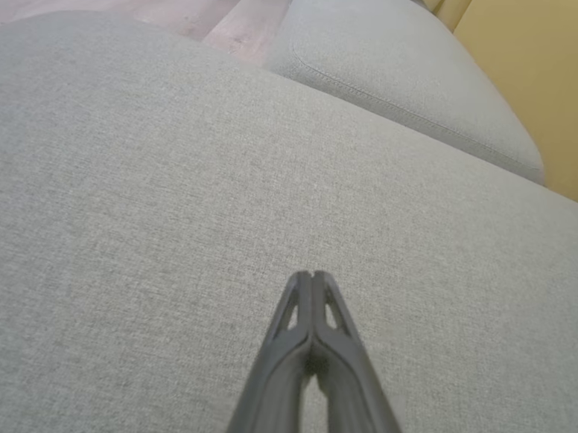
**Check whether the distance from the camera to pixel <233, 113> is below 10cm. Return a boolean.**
False

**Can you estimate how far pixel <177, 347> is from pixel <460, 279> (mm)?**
Approx. 193mm.

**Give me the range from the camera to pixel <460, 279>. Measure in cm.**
Approx. 24.8cm.

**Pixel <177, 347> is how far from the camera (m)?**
Approx. 0.162m.

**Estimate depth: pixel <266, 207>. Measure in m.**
Approx. 0.239m.

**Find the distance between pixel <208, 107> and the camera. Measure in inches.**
Approx. 12.1in.

